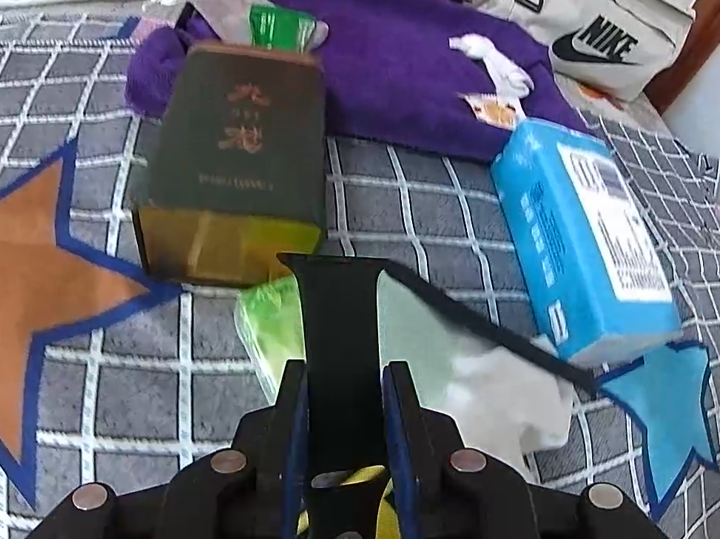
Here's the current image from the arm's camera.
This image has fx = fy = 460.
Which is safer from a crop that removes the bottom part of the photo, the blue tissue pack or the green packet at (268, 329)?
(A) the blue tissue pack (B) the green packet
A
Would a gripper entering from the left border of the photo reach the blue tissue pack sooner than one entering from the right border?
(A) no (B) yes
A
